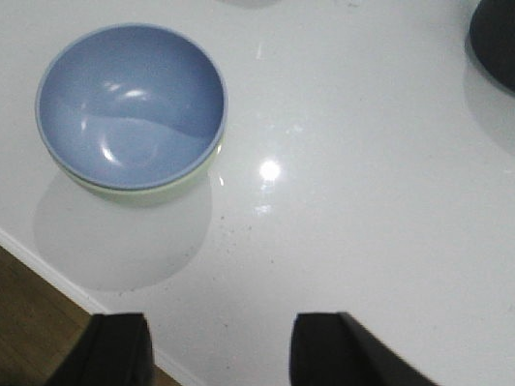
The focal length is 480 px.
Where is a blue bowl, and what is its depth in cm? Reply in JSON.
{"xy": [132, 96], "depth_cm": 40.0}
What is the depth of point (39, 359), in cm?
114.6
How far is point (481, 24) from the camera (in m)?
0.446
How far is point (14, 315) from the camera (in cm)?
119.2
